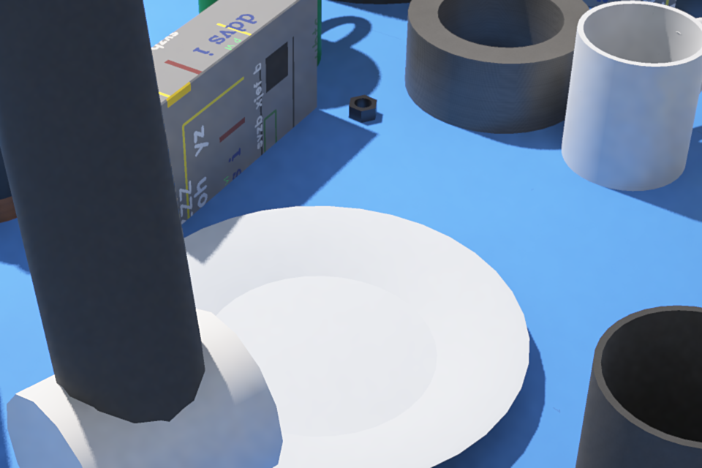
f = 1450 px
- How far away does the box near (233, 89) sit from the point where this was shot? (in millimetres) A rough figure will do. Say it as you would aloud.
- Seven hundred seventy-six millimetres
- What's the range from the camera to the plate near (364, 332)? (in millimetres) A rough figure will do. Say it as you would aloud.
- Seven hundred five millimetres
- How do pixel (607, 52) and pixel (3, 399) compare, which is closer to the camera?
- Pixel (3, 399)
- I'd like the distance from the camera to the nut near (363, 108). (in millimetres) A rough figure will do. Say it as you would aloud.
- Eight hundred fifty-six millimetres
- Which has the larger depth value, pixel (251, 182) or pixel (662, 0)?
- Pixel (662, 0)
- In three-dimensional space, how far apart are the nut near (363, 108) and the box near (233, 89)? (in millimetres) A rough figure will do. Say it as you would aloud.
- One hundred six millimetres
